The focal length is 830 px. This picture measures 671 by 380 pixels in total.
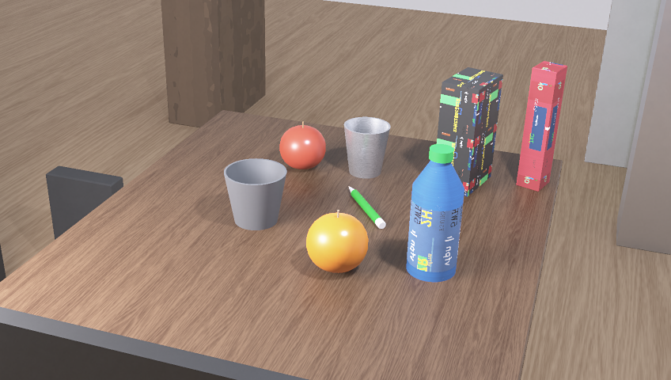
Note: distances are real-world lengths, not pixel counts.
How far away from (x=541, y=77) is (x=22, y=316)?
82.7 centimetres

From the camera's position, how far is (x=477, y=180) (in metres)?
1.31

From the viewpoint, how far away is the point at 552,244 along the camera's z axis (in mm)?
2854

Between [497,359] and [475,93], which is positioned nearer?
[497,359]

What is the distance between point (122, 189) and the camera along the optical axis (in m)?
1.28

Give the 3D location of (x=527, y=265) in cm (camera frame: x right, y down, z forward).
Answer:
(25.8, 10.2, 111.1)

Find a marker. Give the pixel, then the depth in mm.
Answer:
(367, 208), 1224 mm

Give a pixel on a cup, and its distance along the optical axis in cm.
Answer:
(365, 146), 130.7 cm

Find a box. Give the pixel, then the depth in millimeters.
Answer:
(470, 123), 1241 millimeters

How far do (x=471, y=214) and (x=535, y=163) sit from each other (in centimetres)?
15.0

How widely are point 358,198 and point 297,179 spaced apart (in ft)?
0.41

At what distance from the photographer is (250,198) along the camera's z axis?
1.14 meters

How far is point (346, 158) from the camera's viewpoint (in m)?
1.41

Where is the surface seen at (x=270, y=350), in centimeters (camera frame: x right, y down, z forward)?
(-7.3, 18.0, 93.1)

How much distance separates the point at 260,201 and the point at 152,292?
205 mm

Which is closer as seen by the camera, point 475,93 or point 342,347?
point 342,347

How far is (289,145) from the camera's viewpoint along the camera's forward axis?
1328 millimetres

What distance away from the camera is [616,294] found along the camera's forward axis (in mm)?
2578

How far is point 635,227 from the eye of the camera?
2804 mm

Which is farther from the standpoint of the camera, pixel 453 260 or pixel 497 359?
pixel 453 260
